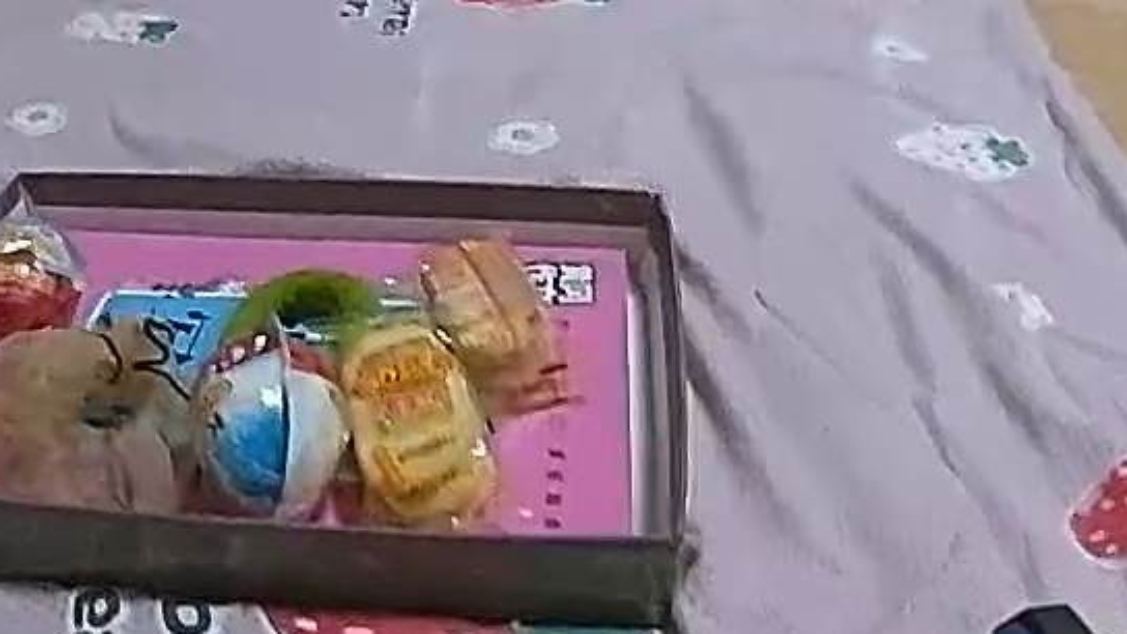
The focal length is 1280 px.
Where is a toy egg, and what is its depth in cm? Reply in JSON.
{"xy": [266, 419], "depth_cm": 39.0}
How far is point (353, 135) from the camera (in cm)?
66.6
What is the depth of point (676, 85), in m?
0.707
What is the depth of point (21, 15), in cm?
83.8
